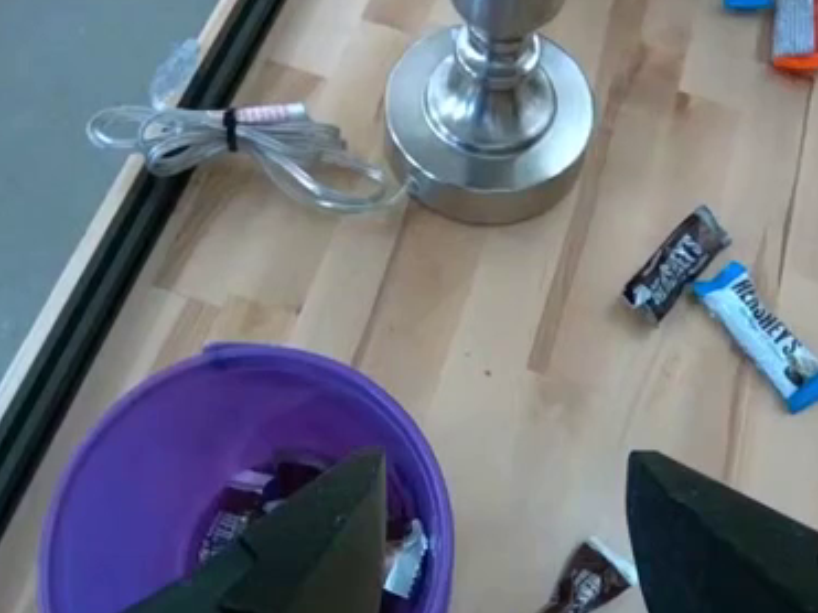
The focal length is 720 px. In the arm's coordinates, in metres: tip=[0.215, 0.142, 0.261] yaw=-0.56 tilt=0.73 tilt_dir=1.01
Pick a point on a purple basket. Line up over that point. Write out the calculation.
Purple basket: at (250, 400)
Where the gripper would land: (466, 594)
Error right in the image ~ -0.095 m
Error up in the image ~ 0.076 m
Image right, in the arm's axes = (cos(yaw), sin(yaw)) = (cos(-0.56), sin(-0.56)) = (0.847, -0.531)
Image up, in the arm's axes = (-sin(yaw), cos(yaw)) = (0.531, 0.847)
Move = error right * image right + error up * image up = -0.095 * (0.847, -0.531) + 0.076 * (0.531, 0.847) = (-0.040, 0.115) m
Target = tip + move = (0.215, 0.142) + (-0.040, 0.115) = (0.175, 0.257) m
Length of the move = sqrt((-0.040)**2 + 0.115**2) = 0.122 m
Lined up already (within 0.02 m)? 0.122 >= 0.02, so no
